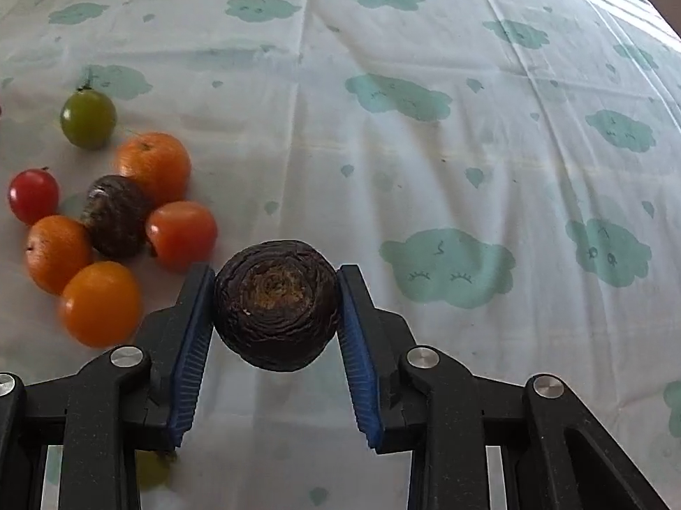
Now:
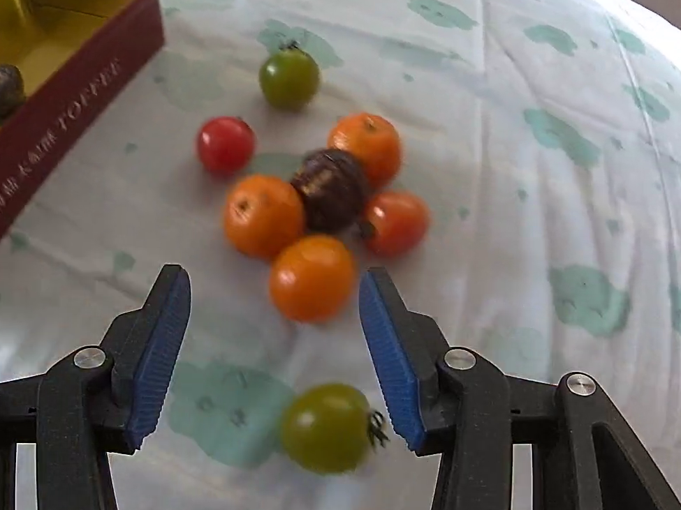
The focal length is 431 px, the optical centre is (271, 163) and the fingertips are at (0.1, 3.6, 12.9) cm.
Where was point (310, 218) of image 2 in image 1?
[98, 247]
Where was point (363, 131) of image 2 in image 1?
[138, 151]
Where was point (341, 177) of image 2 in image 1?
[110, 202]
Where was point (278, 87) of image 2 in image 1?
[76, 130]
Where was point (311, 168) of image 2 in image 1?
[90, 199]
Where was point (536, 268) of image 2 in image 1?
[365, 246]
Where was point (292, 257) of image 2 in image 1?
[73, 287]
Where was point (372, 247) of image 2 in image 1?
[161, 262]
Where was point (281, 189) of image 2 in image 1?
[63, 226]
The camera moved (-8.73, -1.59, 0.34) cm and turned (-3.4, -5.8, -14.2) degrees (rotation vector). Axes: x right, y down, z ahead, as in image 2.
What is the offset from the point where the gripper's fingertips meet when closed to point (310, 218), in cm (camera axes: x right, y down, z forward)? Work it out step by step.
Match in image 1: (98, 247)
Lens distortion: too large to triangulate
Depth by eye ≈ 19.4 cm
Right of the camera = (x − centre x) × depth / focal length = (310 − 271) × 19.4 / 431 = 1.8 cm
Down from the camera = (y − centre y) × depth / focal length = (218 − 163) × 19.4 / 431 = 2.5 cm
Offset = (right, down, depth) − fingertips = (1.8, 2.5, 19.4) − (0.1, 3.6, 12.9) = (1.7, -1.1, 6.5) cm
Would closing now pinch that exact spot? no
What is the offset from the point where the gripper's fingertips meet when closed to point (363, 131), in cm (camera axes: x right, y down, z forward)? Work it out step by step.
Match in image 1: (138, 151)
Lens distortion: small
With the camera's turn undone = (138, 151) rotated by (3.4, 5.8, 14.2) degrees = (193, 100)
Disparity in x = 193 − 363 = -170 px
Pixels from centre = 193 − 271 = -78 px
Depth = (focal length × move right − pixels from centre × move ahead) / disparity = (431 × (-8.73) − (-78) × 0.34) / (-170) = (-3762.63 − (-26.52)) / (-170) = -3736.11 / (-170) = 22.0 cm
Right of the camera = (x − centre x) × depth / focal length = (363 − 271) × 22.0 / 431 = 4.7 cm
Down from the camera = (y − centre y) × depth / focal length = (131 − 163) × 22.0 / 431 = -1.6 cm
Offset = (right, down, depth) − fingertips = (4.7, -1.6, 22.0) − (0.1, 3.6, 12.9) = (4.6, -5.2, 9.1) cm
Would closing now pinch that exact spot? no
